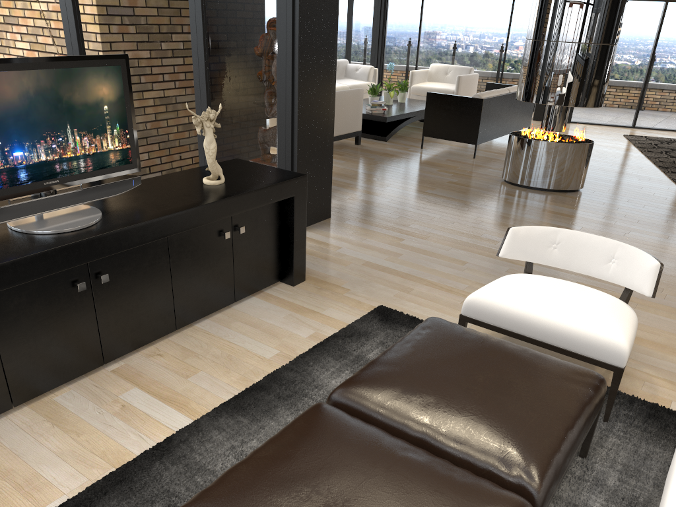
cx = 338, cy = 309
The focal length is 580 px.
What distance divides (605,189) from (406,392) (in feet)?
18.2

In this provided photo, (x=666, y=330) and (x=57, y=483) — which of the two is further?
(x=666, y=330)

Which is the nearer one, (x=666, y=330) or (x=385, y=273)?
(x=666, y=330)

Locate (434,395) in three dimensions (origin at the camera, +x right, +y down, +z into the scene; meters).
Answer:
(0.34, 0.31, 2.07)

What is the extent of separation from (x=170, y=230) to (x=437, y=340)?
1.45m

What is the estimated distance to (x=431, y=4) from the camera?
1150 centimetres

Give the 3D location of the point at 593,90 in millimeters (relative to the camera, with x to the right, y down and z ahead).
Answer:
(2585, -2209, 5890)

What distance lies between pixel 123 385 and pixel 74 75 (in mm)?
1444

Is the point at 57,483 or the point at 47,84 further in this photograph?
the point at 47,84

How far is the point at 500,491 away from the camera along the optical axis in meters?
1.69

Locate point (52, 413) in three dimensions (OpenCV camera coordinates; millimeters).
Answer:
(-1293, 472, 2640)

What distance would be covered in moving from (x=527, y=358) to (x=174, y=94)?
2.70 metres

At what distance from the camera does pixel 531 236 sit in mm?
3179

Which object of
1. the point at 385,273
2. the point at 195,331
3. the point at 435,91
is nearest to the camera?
the point at 195,331

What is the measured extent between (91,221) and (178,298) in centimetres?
68

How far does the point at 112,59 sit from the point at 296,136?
6.53 ft

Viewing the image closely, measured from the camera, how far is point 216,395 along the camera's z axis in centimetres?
281

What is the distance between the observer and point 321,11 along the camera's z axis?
171 inches

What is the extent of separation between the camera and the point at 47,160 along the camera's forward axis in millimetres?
2618

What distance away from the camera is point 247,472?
1707 mm

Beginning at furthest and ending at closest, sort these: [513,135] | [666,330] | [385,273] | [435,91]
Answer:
[435,91] > [513,135] > [385,273] > [666,330]

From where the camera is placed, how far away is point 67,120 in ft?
8.65

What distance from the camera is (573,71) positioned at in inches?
229
